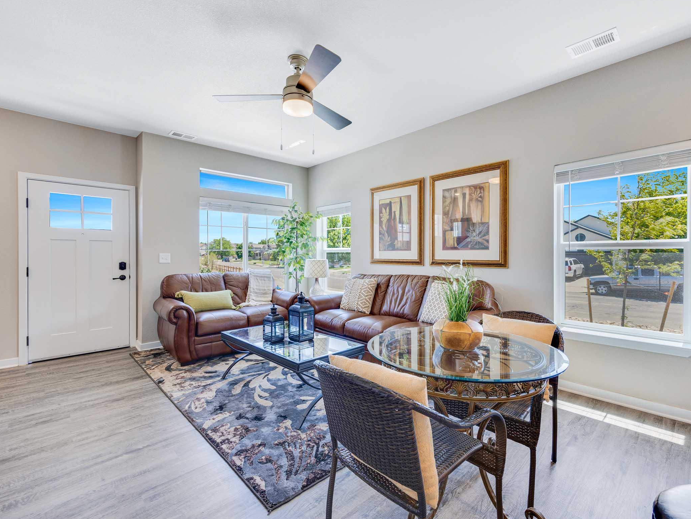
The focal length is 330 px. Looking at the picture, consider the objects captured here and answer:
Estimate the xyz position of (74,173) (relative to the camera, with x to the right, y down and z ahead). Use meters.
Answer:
(-3.28, -1.04, 4.17)

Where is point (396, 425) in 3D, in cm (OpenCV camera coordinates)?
(16, 53, 105)

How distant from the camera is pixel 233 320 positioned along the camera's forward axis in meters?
3.97

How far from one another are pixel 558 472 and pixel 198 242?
185 inches

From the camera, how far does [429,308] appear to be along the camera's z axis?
3.52 meters

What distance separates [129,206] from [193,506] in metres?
4.03

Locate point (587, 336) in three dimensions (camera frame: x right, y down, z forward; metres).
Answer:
(2.07, 0.66, 2.77)

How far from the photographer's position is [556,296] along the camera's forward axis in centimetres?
302

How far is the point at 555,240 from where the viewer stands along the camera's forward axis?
3.03 meters

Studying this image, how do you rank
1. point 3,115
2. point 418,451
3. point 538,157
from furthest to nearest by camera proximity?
1. point 3,115
2. point 538,157
3. point 418,451

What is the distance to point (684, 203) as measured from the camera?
2.43 meters

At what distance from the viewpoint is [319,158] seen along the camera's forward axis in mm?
5443

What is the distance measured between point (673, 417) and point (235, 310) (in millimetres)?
4328

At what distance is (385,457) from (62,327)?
4.57 m

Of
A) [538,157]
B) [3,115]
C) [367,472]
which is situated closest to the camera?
[367,472]

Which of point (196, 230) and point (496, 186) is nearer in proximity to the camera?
point (496, 186)

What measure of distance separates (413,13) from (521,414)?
97.5 inches

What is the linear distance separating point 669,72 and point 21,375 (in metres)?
6.36

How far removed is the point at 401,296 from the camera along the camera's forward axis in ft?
13.0

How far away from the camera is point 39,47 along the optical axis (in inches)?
102

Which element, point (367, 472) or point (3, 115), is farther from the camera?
point (3, 115)

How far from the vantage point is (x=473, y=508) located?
1617mm

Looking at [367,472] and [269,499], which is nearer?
[367,472]
